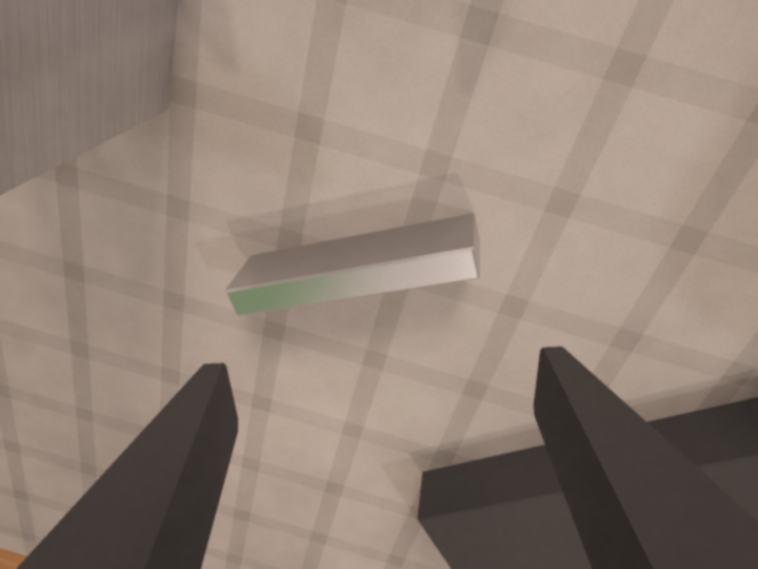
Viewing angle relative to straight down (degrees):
32°
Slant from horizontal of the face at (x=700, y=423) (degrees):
90°
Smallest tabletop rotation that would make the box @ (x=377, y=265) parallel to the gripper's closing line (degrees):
13°
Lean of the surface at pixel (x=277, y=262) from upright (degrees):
0°
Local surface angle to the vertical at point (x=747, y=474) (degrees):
90°
